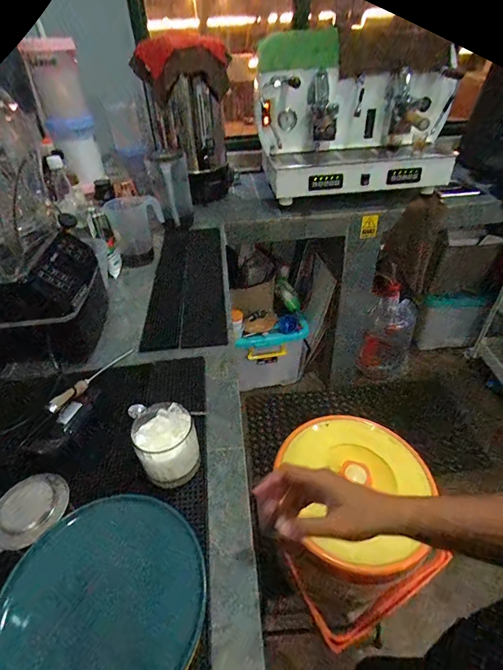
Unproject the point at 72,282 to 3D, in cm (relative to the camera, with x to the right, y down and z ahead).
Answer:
(-34.3, -10.0, 69.0)

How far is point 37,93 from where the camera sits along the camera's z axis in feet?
3.244

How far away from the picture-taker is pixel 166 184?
3.706 feet

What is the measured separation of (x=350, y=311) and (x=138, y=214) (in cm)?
103.5

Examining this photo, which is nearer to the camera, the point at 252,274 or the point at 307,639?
the point at 307,639

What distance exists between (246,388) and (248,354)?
0.188 metres

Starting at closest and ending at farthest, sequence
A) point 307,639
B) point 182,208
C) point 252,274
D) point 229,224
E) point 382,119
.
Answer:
point 307,639
point 182,208
point 382,119
point 229,224
point 252,274

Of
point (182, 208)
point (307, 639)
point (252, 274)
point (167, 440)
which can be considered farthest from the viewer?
point (252, 274)

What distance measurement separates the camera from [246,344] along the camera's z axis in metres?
1.763

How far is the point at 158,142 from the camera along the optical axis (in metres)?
1.405

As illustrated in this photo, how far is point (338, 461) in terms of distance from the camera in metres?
0.733

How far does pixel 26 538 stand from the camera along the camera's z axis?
0.428m

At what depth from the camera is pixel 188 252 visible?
107.2cm

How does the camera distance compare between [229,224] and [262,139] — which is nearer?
[262,139]

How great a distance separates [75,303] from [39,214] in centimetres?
18.0

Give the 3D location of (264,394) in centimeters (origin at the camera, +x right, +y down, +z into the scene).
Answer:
(6.6, 30.6, 186.1)

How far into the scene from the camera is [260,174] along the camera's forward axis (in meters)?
1.722

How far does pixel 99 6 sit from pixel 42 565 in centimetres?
184.7

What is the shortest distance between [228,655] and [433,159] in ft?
5.262

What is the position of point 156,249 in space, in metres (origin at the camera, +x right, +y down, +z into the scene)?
(-0.296, -0.268, 1.124)

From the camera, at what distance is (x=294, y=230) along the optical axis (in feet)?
4.764

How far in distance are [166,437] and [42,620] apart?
0.219 m
